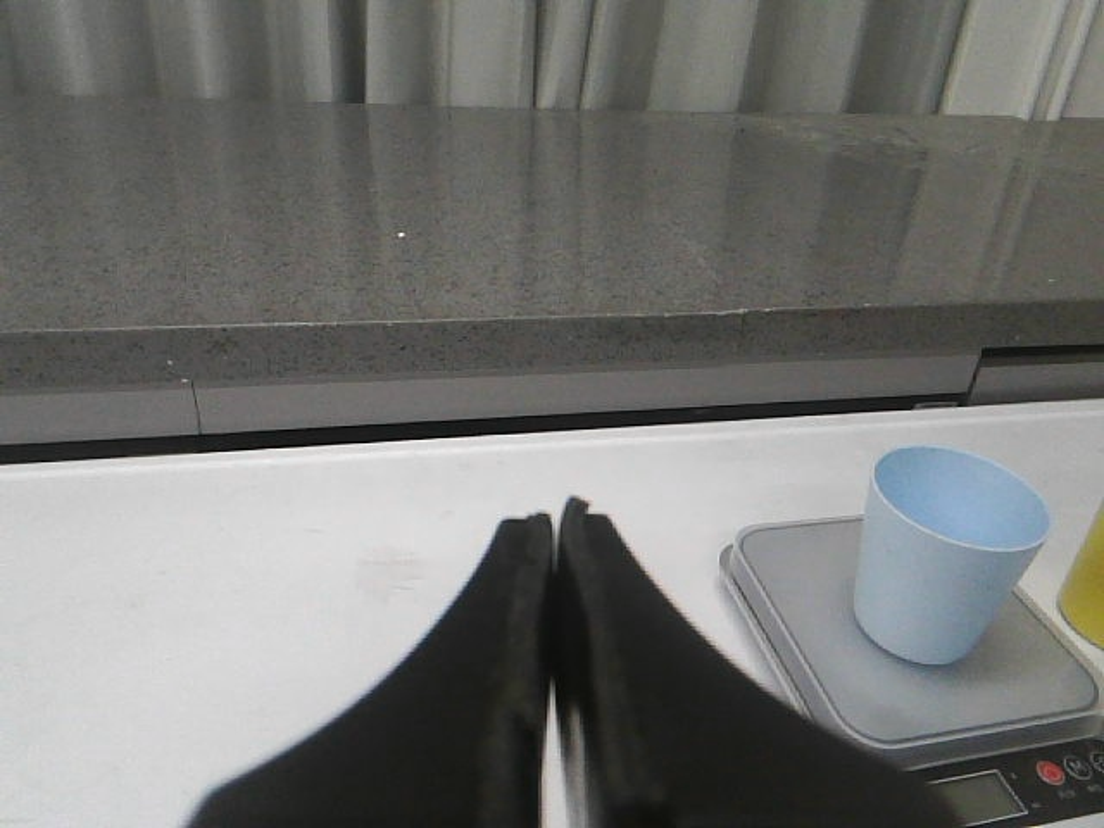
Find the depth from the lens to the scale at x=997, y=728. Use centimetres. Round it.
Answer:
37 cm from the camera.
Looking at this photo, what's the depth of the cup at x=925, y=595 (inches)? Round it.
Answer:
Looks like 15 in.
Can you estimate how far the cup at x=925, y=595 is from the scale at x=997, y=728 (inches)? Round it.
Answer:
It's about 3 in.
